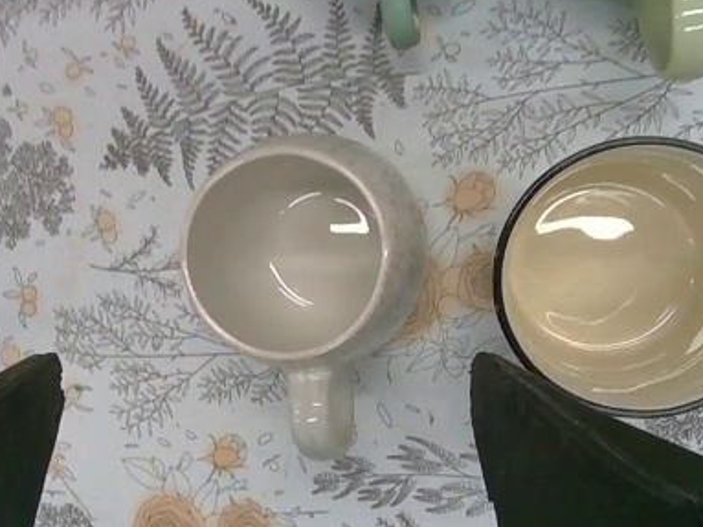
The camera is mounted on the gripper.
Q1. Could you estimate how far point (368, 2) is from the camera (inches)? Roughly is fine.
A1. Point (368, 2) sits about 13 in away.

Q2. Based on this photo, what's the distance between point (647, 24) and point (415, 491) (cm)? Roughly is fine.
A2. Close to 22 cm.

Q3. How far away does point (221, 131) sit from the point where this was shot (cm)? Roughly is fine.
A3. 35 cm from the camera.

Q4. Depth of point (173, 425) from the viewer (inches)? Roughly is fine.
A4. Its depth is about 14 in.

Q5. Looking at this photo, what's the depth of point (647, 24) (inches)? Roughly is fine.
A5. 11 in from the camera.

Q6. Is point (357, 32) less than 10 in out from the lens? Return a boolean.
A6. False

